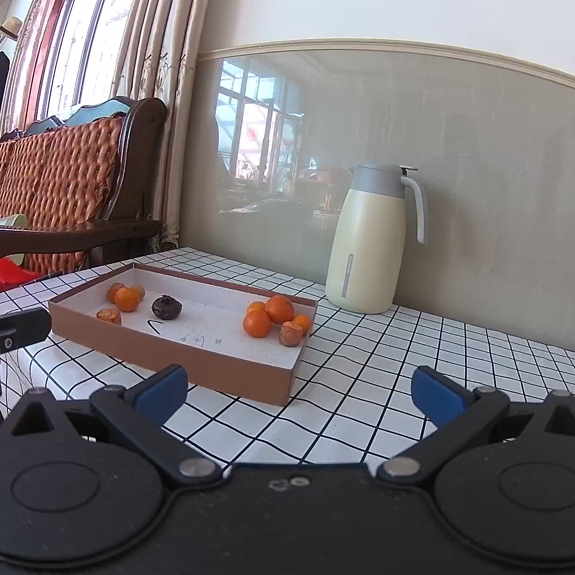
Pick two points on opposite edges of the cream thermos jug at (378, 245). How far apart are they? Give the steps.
Physical size ≈ 27.4 cm
Edges: (363, 312), (397, 165)
Size in the image = √((397 - 363)² + (312 - 165)²) = 151 px
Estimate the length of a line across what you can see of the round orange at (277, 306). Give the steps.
Physical size ≈ 4.1 cm
Edges: (271, 297), (287, 320)
Size in the image = √((287 - 271)² + (320 - 297)²) = 28 px
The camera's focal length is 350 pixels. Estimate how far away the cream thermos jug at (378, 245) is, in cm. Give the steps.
Depth = focal length × physical size / size in the image = 350 × 27.4 / 151 = 63.5 cm
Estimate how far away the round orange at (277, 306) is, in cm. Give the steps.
Depth = focal length × physical size / size in the image = 350 × 4.1 / 28 = 51.2 cm
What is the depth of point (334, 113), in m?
0.713
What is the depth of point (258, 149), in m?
0.811
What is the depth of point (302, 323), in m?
0.499
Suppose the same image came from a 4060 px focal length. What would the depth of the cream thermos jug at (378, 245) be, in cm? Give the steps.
Depth = focal length × physical size / size in the image = 4060 × 27.4 / 151 = 736.7 cm
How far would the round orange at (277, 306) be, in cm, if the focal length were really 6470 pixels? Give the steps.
Depth = focal length × physical size / size in the image = 6470 × 4.1 / 28 = 947.4 cm
